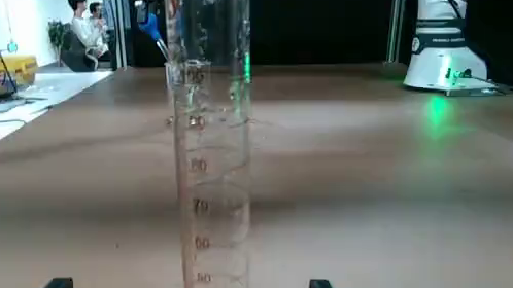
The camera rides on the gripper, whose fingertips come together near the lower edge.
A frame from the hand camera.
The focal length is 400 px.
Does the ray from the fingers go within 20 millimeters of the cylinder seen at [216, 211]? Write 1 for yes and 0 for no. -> 0
